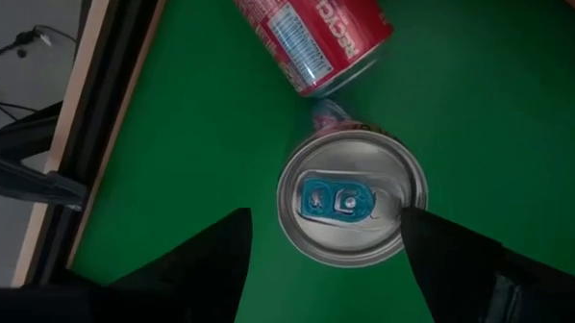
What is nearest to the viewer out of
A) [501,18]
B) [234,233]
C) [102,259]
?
[234,233]

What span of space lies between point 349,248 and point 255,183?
0.492 ft

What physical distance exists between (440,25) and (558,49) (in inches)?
3.24

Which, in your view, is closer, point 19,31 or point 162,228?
point 162,228

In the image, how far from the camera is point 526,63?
0.692 feet

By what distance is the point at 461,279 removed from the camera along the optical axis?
72 millimetres

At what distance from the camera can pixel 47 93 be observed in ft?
3.69

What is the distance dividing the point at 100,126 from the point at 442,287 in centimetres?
24.7

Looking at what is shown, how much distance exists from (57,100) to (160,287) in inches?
53.58

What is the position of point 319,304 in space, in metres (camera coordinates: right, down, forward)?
(0.030, 0.133, 0.285)

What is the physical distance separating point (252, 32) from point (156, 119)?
0.10m

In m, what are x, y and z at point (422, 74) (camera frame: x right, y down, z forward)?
(0.096, -0.062, 0.219)

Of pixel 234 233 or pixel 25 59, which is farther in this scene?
pixel 25 59

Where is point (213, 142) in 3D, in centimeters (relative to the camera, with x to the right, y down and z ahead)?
(-5.7, -1.5, 24.6)

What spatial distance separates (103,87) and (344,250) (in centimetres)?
20.8

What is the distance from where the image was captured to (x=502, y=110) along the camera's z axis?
221mm

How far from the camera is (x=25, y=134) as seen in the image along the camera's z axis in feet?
0.89

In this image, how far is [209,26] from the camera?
22.1 centimetres

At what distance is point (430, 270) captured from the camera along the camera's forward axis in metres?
0.09

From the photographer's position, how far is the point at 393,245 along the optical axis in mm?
109

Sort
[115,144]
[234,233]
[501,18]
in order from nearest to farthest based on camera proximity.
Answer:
[234,233] → [501,18] → [115,144]

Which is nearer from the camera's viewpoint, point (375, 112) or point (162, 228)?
point (375, 112)

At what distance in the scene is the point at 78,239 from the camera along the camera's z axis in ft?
0.92
